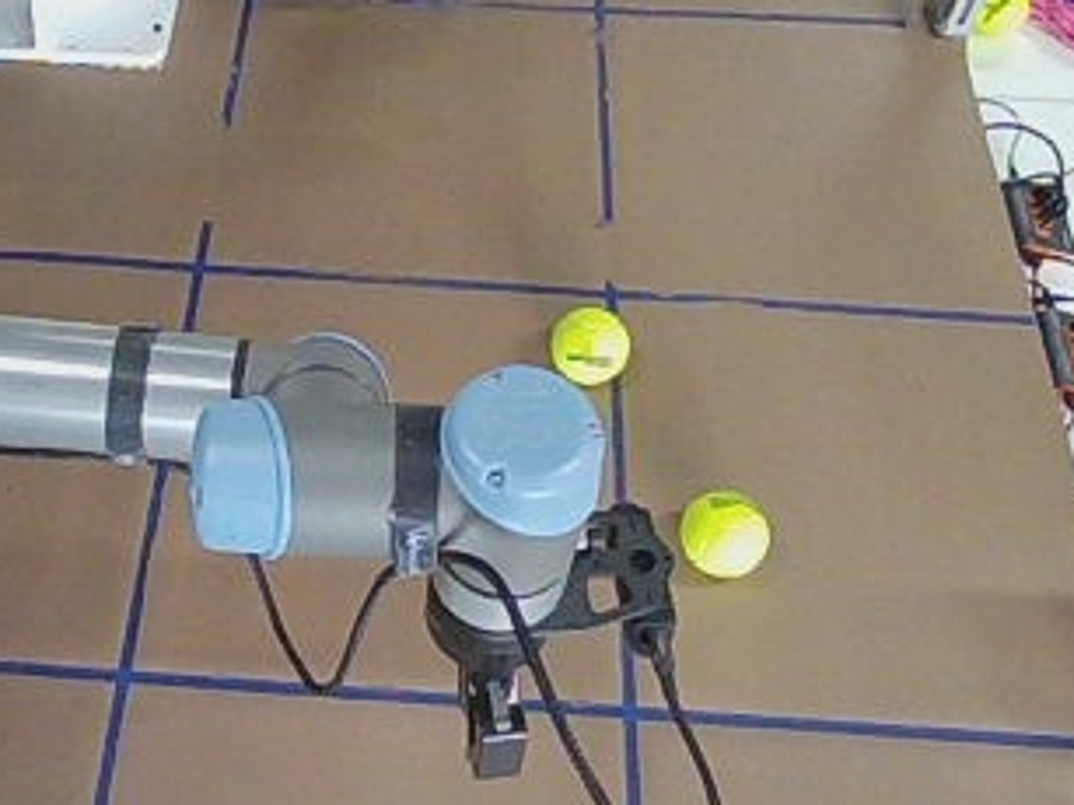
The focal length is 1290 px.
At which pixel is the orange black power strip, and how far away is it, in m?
(1037, 208), 1.382 m
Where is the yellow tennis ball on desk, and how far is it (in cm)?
(1009, 5), 154.8 cm
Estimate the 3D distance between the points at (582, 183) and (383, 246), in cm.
21.9
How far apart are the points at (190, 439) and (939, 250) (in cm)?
86.0
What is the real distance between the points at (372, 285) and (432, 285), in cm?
5.7
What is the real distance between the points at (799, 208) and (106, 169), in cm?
70.4
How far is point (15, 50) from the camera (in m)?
1.41
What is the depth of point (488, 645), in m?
0.70
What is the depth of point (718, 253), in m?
1.27
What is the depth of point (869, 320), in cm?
122.4
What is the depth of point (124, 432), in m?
0.73
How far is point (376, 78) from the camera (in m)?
1.40
